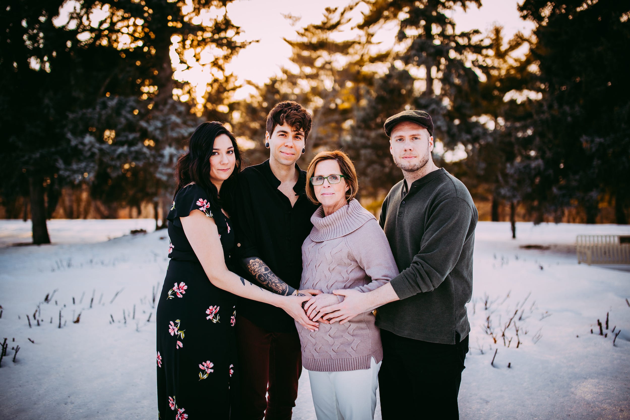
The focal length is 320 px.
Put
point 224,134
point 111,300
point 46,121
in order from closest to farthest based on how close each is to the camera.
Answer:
point 224,134 < point 111,300 < point 46,121

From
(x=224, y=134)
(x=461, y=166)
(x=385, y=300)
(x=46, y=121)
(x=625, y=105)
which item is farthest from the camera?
(x=461, y=166)

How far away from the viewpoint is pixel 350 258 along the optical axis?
2207mm

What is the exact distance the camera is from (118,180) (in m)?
15.5

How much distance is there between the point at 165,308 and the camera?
2154 mm

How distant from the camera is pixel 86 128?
13203 millimetres

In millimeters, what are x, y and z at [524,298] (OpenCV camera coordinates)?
(4290, 1808, 6621)

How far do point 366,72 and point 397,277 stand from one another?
1054 inches

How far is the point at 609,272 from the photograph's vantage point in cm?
829

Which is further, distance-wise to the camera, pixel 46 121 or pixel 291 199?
pixel 46 121

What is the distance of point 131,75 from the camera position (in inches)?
560

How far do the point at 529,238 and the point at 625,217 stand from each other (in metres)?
12.4

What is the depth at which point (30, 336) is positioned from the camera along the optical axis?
457cm

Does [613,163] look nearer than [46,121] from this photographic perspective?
Yes

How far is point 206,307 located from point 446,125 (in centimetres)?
1756

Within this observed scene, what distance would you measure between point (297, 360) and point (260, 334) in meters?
0.44

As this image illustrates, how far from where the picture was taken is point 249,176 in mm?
2707

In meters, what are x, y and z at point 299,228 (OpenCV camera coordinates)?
(-0.12, 0.15, 2.64)

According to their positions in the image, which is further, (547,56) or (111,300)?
(547,56)

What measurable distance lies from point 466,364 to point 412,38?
1703cm

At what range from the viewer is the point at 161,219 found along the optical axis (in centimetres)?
2992

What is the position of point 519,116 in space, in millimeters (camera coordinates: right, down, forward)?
(9230, -4231, 14578)

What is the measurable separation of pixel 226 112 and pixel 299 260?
19.4 m
